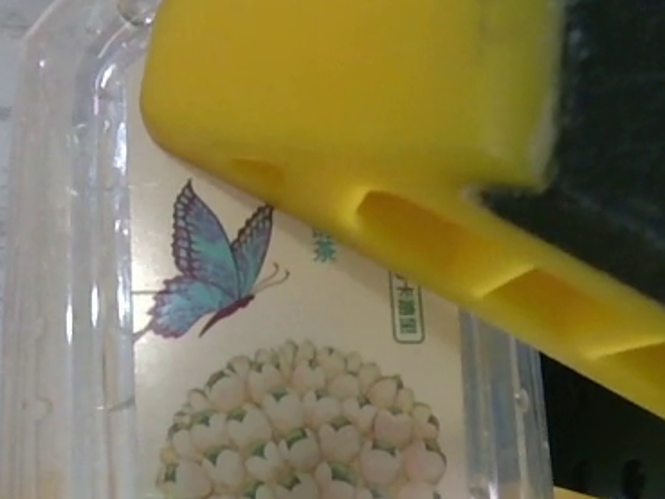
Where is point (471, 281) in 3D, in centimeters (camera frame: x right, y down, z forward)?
(1.1, 0.3, 5.6)

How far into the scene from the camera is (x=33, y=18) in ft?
1.509

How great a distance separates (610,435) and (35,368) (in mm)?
98

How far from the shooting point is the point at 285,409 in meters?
0.064

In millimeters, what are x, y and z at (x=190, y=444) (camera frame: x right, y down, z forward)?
(-13, 18, 62)

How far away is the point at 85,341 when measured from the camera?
0.064 metres

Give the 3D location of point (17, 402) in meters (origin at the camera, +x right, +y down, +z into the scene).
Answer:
(-0.029, 0.014, 0.063)

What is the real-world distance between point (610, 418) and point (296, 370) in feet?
0.260

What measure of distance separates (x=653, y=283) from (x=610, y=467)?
9.0 centimetres

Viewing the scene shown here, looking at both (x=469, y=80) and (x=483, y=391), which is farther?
(x=483, y=391)

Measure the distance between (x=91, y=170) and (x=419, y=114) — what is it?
3.8 cm

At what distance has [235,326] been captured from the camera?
66 millimetres

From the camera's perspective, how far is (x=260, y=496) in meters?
0.062

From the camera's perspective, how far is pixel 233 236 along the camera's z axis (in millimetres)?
69

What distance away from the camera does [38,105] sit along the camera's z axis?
0.070 metres

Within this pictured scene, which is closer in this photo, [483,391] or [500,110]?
[500,110]

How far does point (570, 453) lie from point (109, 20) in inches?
4.29

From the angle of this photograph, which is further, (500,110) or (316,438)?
(316,438)

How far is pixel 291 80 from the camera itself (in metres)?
0.052

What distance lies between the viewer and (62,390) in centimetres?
6.2

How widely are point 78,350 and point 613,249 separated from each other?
1.81 inches
